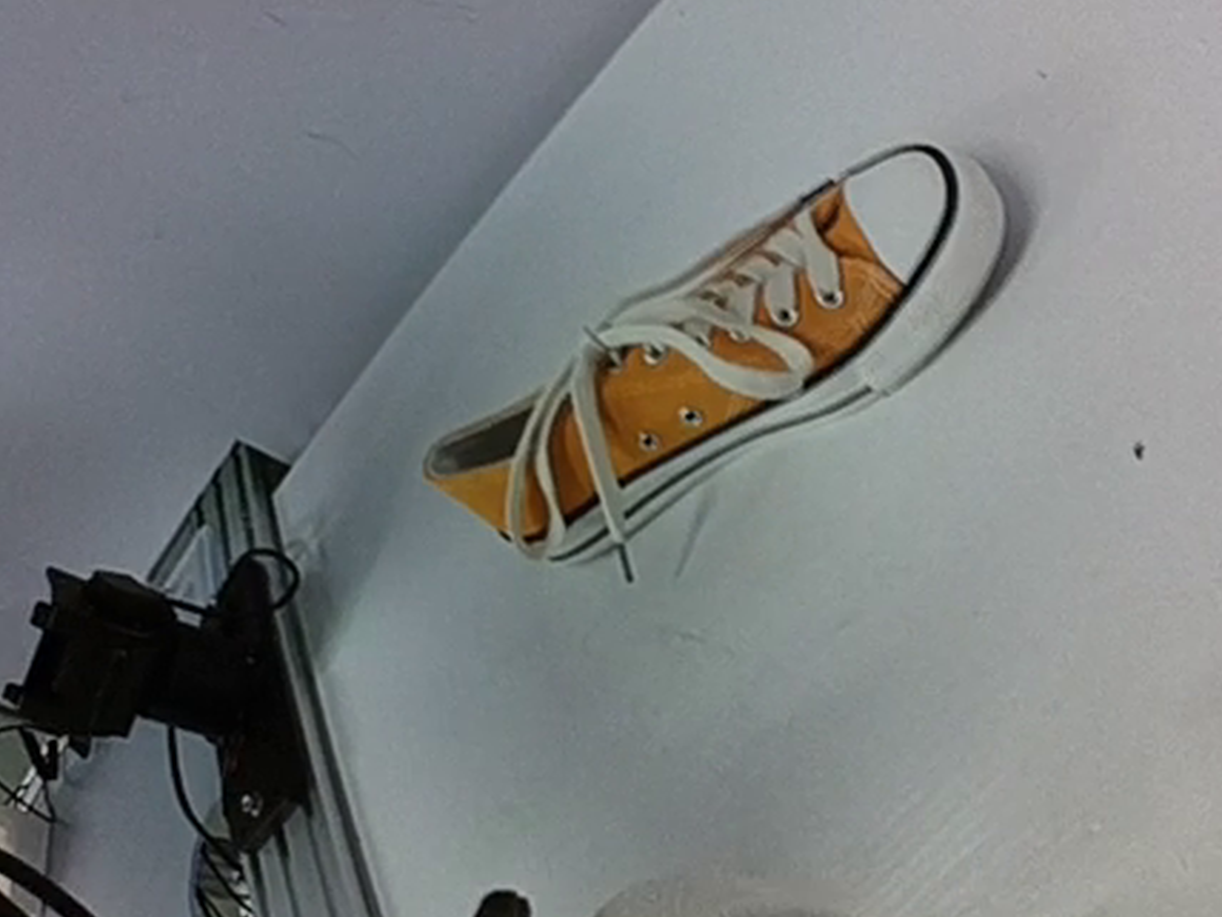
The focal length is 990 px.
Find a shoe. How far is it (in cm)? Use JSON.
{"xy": [798, 324], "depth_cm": 33.6}
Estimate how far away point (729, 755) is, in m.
0.335
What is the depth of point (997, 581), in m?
0.290
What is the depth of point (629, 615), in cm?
39.8
